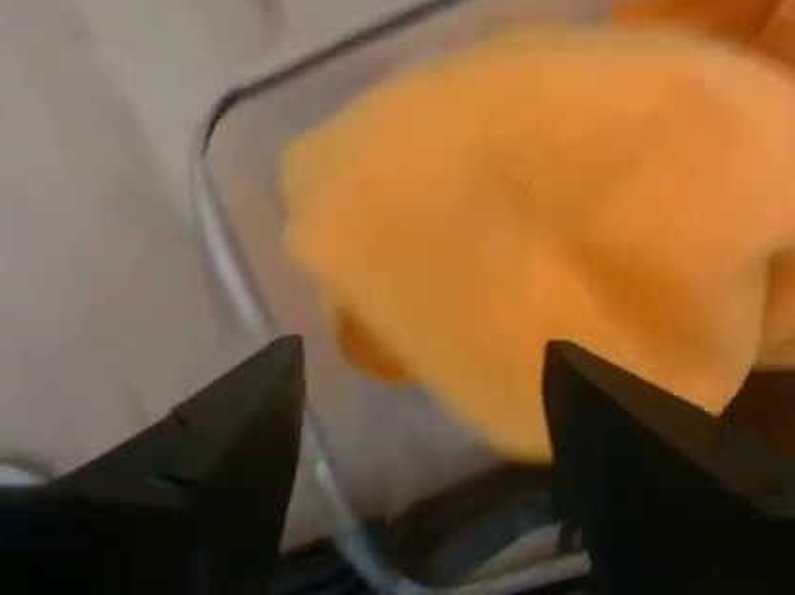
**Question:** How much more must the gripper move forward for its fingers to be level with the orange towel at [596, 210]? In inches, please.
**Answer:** 1.9 in

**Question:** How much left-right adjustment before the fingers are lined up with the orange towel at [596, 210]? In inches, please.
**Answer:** 1.7 in right

